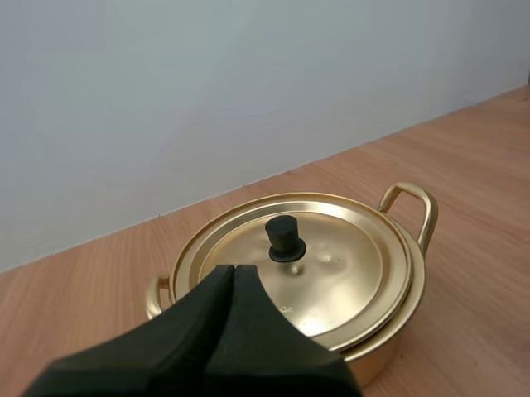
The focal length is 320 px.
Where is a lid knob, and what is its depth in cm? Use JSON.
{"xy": [287, 247], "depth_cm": 21.8}
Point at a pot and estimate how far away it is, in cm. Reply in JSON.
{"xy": [341, 268], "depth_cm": 20.9}
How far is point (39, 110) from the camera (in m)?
0.38
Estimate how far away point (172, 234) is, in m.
0.43
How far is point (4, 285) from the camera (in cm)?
40.3
